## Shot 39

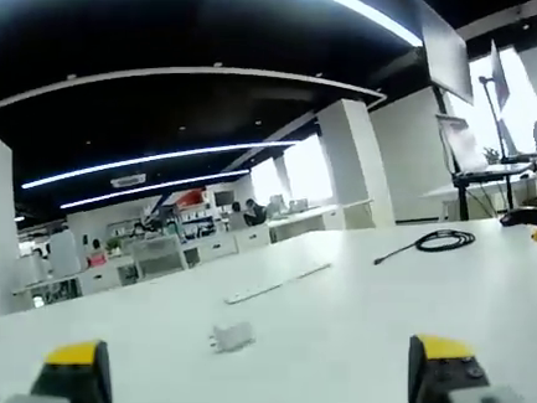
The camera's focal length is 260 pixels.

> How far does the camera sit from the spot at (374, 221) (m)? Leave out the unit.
4.46
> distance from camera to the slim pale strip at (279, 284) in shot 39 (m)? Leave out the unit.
0.58
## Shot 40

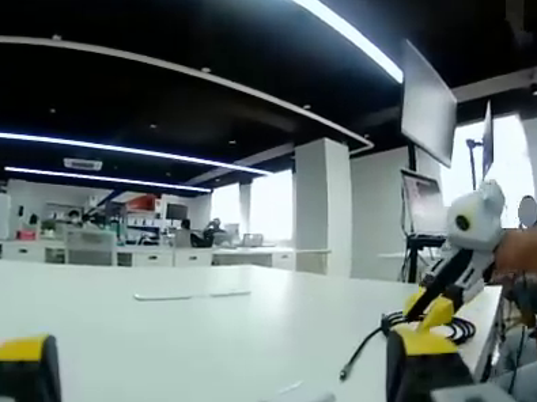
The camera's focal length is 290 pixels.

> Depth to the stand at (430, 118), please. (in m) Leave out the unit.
0.96
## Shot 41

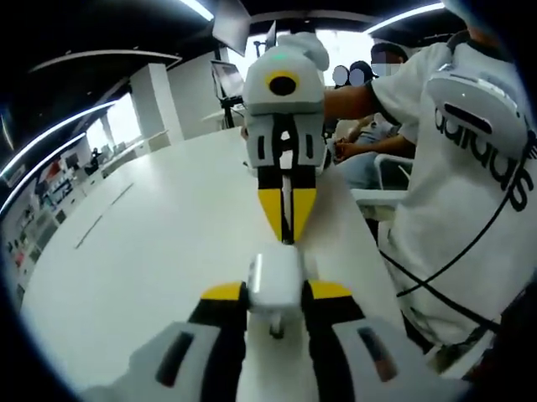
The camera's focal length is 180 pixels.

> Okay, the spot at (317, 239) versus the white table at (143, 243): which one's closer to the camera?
spot at (317, 239)
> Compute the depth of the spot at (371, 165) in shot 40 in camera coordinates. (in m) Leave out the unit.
5.83
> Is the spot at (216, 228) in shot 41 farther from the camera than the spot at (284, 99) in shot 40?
no
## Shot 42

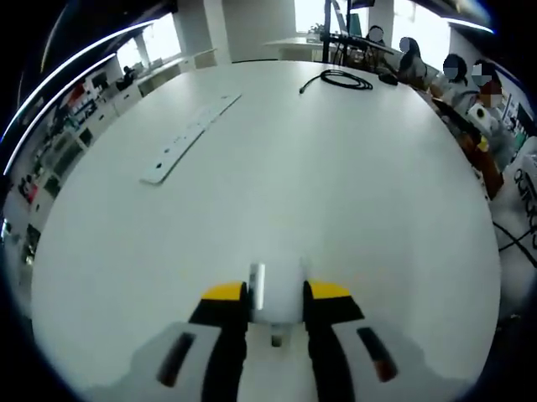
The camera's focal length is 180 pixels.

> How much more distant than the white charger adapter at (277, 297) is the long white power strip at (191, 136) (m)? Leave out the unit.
0.18
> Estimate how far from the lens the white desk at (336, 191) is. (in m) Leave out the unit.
0.18
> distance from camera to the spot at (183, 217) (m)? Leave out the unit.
0.18
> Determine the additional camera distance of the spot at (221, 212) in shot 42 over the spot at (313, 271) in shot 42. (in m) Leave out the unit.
0.04
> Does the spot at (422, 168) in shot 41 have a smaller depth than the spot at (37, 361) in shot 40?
no
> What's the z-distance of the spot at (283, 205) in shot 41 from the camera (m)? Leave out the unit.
0.16
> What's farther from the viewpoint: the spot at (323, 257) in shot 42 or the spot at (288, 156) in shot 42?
spot at (288, 156) in shot 42
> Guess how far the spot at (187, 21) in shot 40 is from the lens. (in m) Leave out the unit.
2.31
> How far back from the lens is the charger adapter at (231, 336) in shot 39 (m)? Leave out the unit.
0.32
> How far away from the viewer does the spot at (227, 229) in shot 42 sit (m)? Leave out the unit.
0.17
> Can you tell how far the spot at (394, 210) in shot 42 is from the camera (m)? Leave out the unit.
0.16
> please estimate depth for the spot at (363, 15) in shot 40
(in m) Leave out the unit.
2.22
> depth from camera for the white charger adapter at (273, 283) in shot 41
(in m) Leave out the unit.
0.10
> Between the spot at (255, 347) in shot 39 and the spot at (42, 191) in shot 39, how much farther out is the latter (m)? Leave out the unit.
3.84
